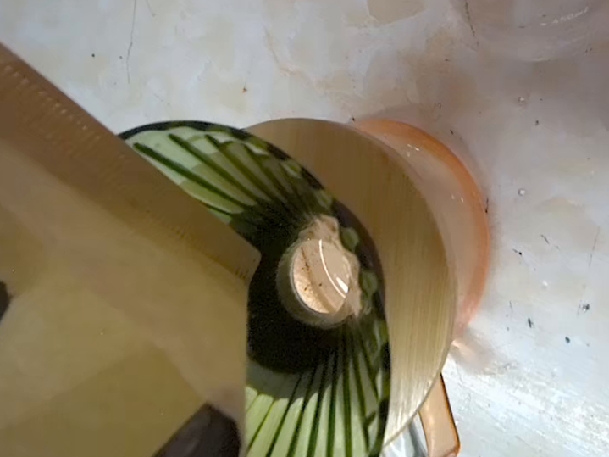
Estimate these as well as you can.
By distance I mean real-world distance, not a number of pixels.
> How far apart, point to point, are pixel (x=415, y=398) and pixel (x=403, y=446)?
1.5 in.
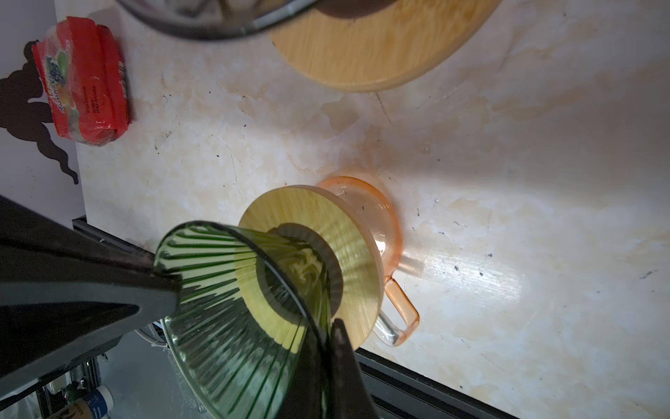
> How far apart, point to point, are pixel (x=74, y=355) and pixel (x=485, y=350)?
10.3 in.
